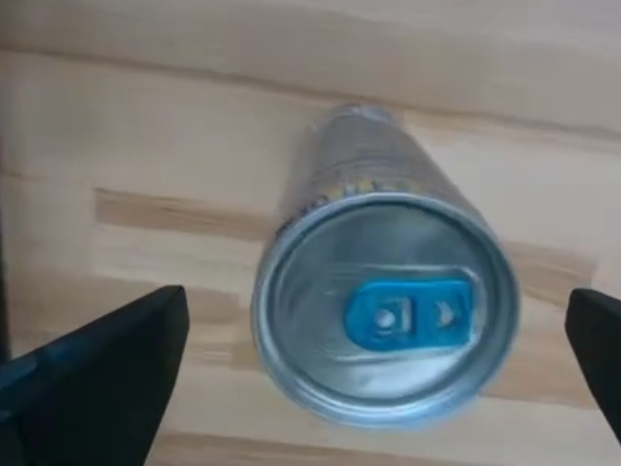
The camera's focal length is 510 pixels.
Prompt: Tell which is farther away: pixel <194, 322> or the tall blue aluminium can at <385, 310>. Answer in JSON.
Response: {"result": "pixel <194, 322>"}

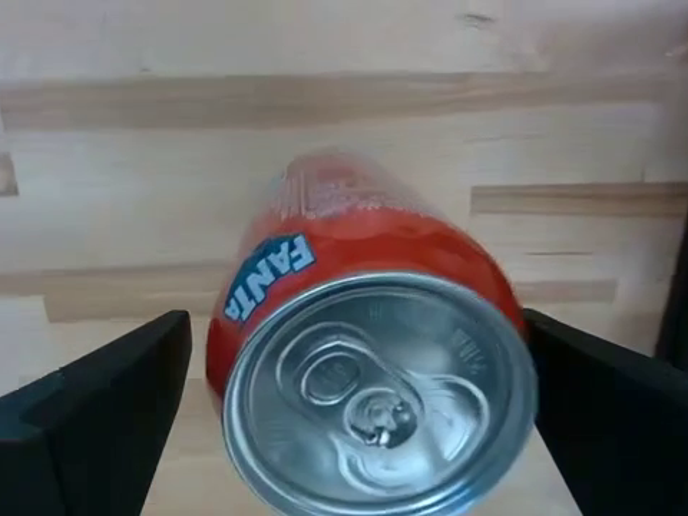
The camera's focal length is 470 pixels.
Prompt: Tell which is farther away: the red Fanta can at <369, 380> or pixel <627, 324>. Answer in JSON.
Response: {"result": "pixel <627, 324>"}

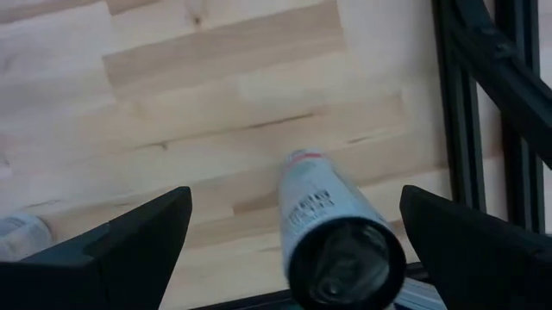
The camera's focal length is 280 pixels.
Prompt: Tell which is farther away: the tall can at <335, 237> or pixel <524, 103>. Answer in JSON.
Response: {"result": "pixel <524, 103>"}

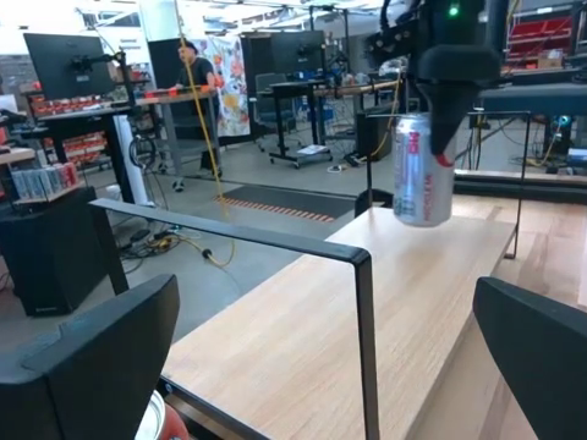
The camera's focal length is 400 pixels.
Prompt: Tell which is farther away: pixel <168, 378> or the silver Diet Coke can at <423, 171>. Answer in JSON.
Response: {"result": "silver Diet Coke can at <423, 171>"}

